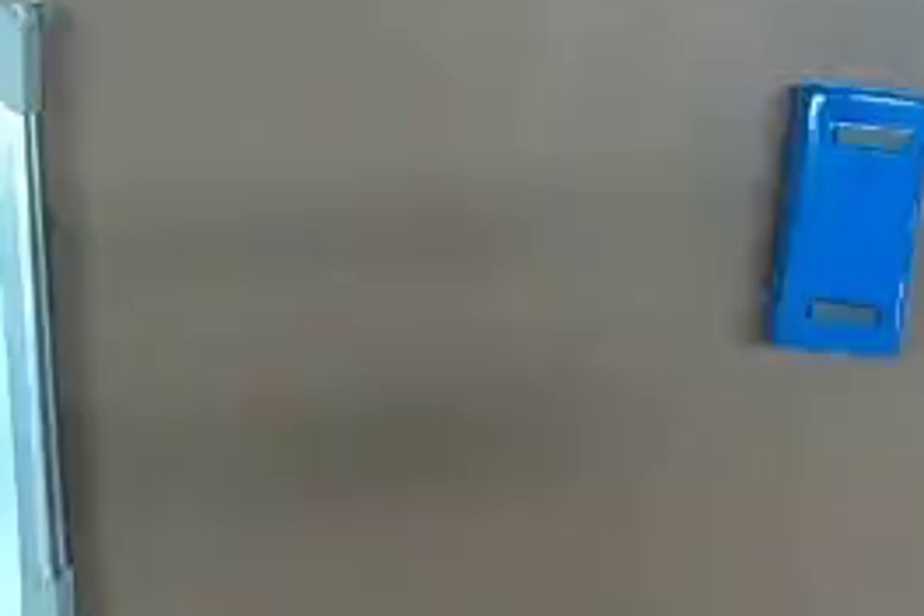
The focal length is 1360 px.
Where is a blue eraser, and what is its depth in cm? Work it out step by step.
Location: (852, 222)
Opposite edges: (833, 352), (864, 88)
Span in the image = √((864 - 833)² + (352 - 88)²) = 266 px
True span ≈ 10.8 cm
Depth = focal length × true span / span in the image = 1360 × 10.8 / 266 = 55.2 cm
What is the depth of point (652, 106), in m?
0.57
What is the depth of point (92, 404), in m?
0.59
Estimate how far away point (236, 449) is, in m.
0.60
